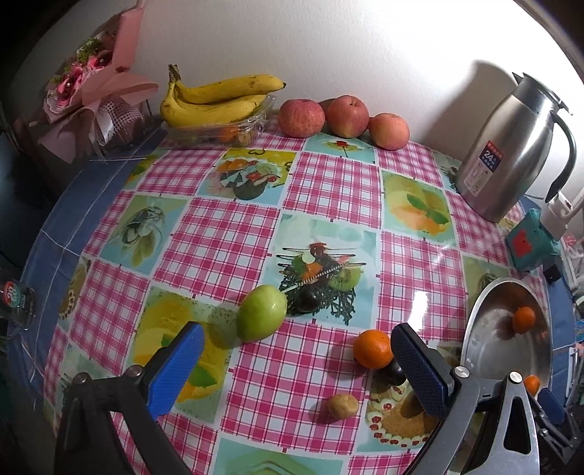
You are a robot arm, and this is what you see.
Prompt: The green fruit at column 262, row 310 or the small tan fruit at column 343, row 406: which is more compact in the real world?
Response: small tan fruit

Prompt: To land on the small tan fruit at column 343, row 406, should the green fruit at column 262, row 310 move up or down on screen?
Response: down

